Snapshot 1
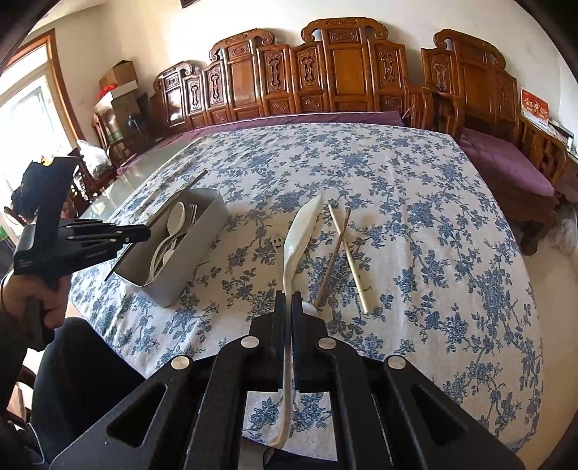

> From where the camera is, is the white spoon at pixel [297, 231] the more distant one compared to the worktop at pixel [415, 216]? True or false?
false
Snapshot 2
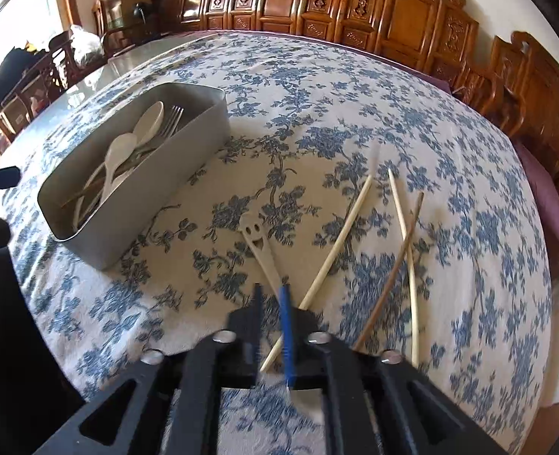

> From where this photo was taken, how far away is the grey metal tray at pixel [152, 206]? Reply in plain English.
The camera is 0.180m from the grey metal tray at pixel [152, 206].
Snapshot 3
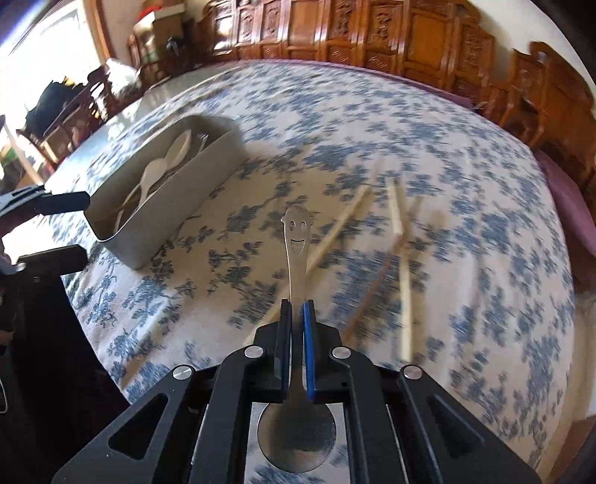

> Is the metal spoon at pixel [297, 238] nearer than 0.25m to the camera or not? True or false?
true
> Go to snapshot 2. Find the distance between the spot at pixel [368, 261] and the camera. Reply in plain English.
I'd say 0.174m.
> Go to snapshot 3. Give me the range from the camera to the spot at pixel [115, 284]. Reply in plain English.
Approximately 0.192m.
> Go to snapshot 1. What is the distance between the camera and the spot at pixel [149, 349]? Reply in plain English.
It's 0.231m away.
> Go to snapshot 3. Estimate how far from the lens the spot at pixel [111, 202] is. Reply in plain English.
Maybe 0.225m.
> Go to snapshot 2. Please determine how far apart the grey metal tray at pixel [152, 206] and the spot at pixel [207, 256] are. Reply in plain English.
Somewhere around 0.069m.
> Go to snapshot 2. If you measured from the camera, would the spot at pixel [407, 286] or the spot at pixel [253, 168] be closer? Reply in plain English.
Closer: the spot at pixel [407, 286]
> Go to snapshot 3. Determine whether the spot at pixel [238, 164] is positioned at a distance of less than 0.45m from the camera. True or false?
true
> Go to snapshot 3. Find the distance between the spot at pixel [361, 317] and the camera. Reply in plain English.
I'd say 0.165m.
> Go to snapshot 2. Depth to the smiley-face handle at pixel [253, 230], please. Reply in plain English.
Estimated at 0.185m.
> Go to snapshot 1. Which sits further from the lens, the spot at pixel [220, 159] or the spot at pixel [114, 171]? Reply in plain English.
The spot at pixel [114, 171] is further.
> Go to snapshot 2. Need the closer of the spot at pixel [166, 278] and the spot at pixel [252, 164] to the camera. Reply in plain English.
The nearer one is the spot at pixel [166, 278].
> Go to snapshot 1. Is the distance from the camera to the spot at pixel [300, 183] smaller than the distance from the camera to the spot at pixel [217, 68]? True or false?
true
